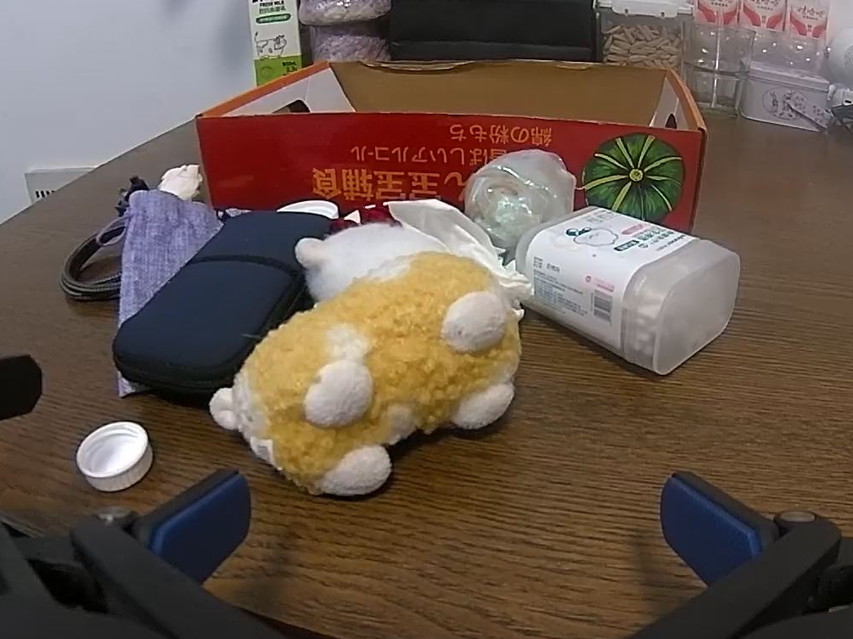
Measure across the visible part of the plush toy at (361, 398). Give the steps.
True size: about 9.6 cm
Edges: (310, 492), (444, 249)
Size in pixels = sqrt((444 - 310)^2 + (492 - 249)^2) = 277 px
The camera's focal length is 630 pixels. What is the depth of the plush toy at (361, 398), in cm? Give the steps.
Depth = focal length * true size / size in pixels = 630 * 9.6 / 277 = 21.8 cm
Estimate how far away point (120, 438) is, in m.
0.22
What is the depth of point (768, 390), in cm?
24.8
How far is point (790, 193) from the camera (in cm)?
45.2
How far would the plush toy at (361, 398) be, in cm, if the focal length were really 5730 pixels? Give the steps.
Depth = focal length * true size / size in pixels = 5730 * 9.6 / 277 = 198.6 cm
